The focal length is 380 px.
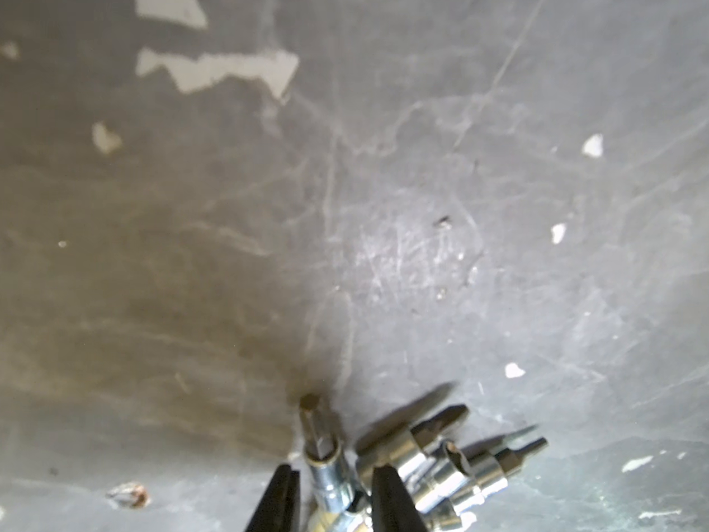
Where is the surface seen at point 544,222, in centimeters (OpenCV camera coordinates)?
(4.3, -0.9, 8.9)

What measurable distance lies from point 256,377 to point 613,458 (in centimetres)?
13.7

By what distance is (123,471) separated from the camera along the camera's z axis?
88mm

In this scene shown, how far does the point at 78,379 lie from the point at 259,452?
47 millimetres

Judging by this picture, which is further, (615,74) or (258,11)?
(615,74)

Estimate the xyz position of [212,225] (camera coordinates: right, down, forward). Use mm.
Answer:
(-27, -7, 69)

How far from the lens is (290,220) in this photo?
2.85 inches

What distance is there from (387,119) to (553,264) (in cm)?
5.5

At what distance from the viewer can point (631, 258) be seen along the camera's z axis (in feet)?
0.330

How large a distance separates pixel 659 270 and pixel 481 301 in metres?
0.052

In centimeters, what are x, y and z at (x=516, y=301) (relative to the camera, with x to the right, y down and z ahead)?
(4.0, 0.8, 9.7)

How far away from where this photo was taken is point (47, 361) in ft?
0.234

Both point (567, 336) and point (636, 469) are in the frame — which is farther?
point (636, 469)

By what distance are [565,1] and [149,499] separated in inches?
5.43

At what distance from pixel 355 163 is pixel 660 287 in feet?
0.308

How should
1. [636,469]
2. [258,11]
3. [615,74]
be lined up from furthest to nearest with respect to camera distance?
[636,469], [615,74], [258,11]

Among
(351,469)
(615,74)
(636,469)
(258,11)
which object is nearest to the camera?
(258,11)

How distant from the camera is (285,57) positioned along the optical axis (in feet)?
0.199

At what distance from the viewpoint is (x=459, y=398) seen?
108 mm

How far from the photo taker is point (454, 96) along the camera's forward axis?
71mm

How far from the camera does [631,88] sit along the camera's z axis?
0.261ft

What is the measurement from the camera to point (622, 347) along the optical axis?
11.6cm
